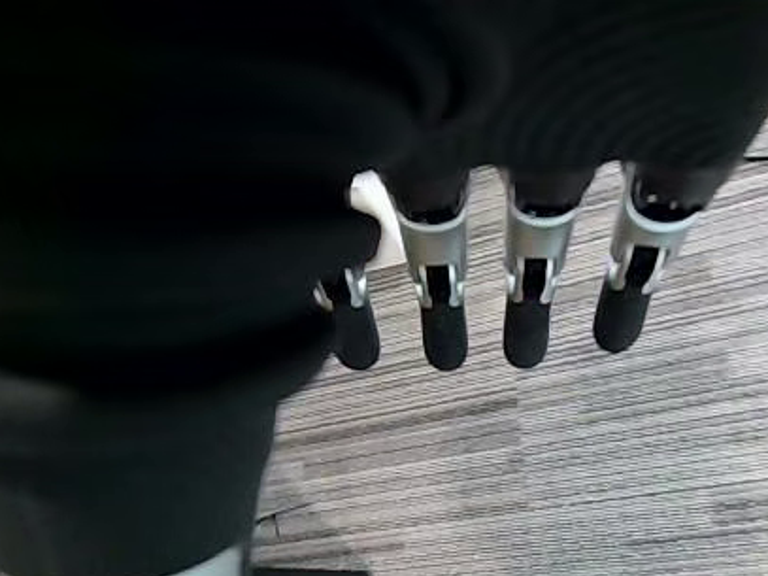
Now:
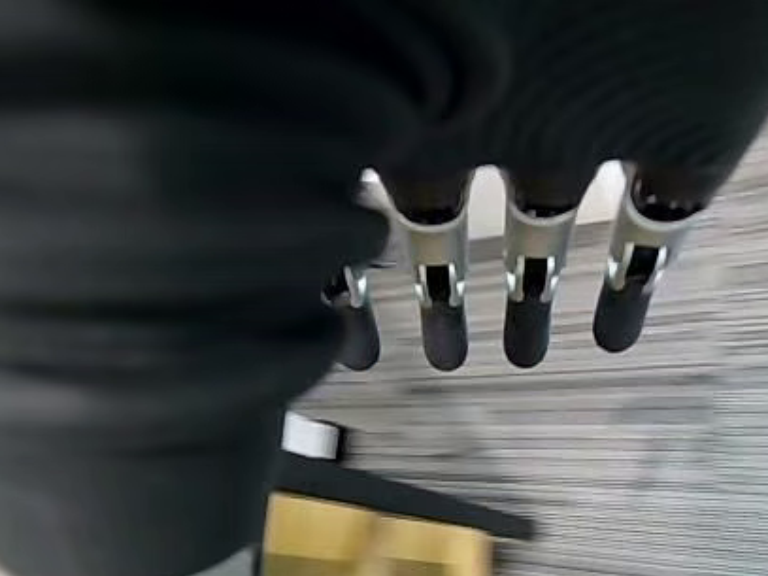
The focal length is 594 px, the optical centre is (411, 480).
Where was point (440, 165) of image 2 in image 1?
on the gripper
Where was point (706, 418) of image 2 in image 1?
[513, 440]
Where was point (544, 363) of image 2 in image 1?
[352, 406]
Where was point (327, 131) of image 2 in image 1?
on the gripper
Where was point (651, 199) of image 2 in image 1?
on the gripper
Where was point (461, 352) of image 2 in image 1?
on the gripper
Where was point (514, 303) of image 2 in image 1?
on the gripper
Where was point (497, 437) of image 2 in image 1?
[317, 487]
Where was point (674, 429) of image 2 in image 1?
[481, 454]
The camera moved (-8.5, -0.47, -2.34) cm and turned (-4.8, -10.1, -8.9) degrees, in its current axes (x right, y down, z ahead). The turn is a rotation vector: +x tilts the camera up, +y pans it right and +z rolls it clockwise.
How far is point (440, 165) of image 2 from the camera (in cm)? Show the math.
Match in image 1: it moves with the camera, so can't triangulate
Depth ≈ 7.1 cm
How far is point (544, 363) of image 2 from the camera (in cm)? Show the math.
Match in image 1: (352, 406)
Lens distortion: small
With the camera's turn undone = (352, 406) rotated by (4.8, 10.1, 8.9) degrees = (473, 355)
Shift in x = 473 − 544 = -71 px
Pixels from centre = 473 − 411 = 62 px
Depth = (focal length × move right − pixels from centre × move ahead) / shift = (594 × (-8.5) − 62 × (-2.34)) / (-71) = (-5049 − (-145.08)) / (-71) = -4903.92 / (-71) = 69.1 cm
